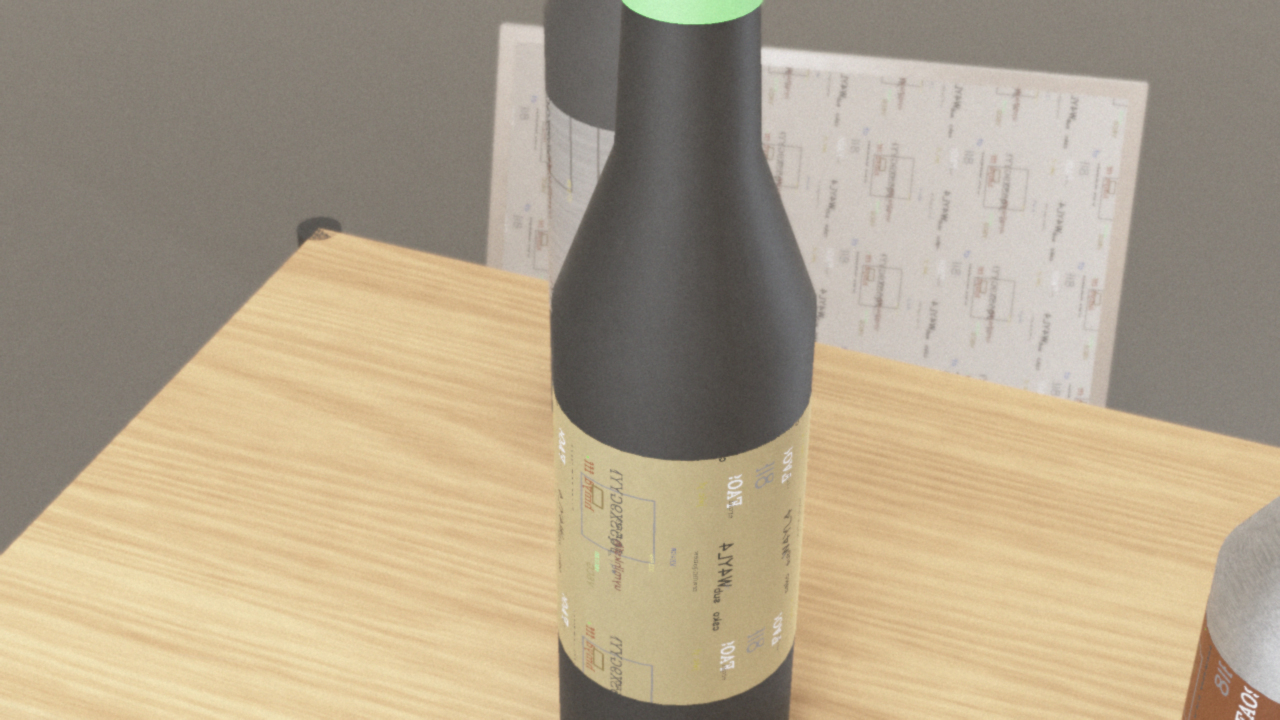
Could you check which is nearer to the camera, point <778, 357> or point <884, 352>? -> Point <778, 357> is closer.
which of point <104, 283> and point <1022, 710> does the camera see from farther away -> Point <104, 283> is the farther one.
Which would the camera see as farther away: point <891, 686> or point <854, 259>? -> Farther: point <854, 259>
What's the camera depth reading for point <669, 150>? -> 44.0 centimeters.
